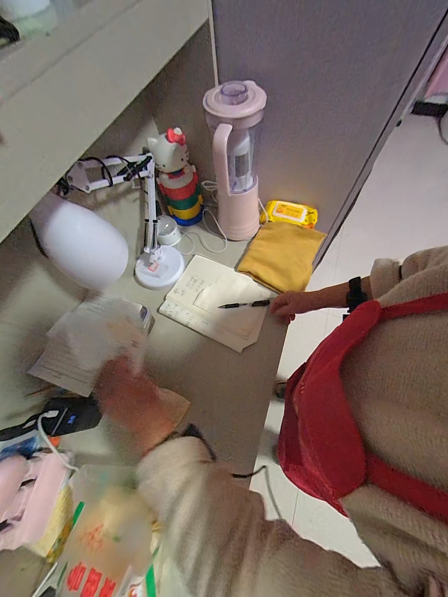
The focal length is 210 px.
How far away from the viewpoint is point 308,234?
0.633 m

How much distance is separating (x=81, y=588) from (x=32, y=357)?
0.374 m

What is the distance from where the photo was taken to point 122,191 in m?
0.547

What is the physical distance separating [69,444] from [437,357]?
681 mm

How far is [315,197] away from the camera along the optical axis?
2.192 feet

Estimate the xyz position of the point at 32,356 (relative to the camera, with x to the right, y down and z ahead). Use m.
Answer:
(-0.380, 0.114, 0.445)

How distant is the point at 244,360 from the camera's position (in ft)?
1.895

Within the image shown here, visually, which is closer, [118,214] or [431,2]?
[431,2]

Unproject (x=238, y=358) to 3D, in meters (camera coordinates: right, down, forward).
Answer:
(0.042, 0.159, 0.578)

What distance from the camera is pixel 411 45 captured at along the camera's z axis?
0.331m

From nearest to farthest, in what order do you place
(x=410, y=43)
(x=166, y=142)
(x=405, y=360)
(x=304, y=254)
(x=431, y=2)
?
(x=405, y=360) < (x=431, y=2) < (x=410, y=43) < (x=166, y=142) < (x=304, y=254)

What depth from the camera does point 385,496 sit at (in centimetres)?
15.1

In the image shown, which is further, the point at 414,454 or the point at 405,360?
the point at 405,360

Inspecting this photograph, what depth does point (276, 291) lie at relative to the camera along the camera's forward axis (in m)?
0.599

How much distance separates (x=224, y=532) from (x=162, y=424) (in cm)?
29.7

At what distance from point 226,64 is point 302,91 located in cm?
17.2

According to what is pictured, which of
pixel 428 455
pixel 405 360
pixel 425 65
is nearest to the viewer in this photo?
pixel 428 455

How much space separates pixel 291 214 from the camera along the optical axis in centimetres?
65.1

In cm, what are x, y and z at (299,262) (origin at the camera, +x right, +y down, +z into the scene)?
(22.3, -10.7, 61.8)

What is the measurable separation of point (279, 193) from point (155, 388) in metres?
0.652

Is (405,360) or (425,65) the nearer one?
(405,360)

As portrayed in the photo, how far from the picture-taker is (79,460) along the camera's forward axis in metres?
0.489

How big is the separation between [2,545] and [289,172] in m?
0.993
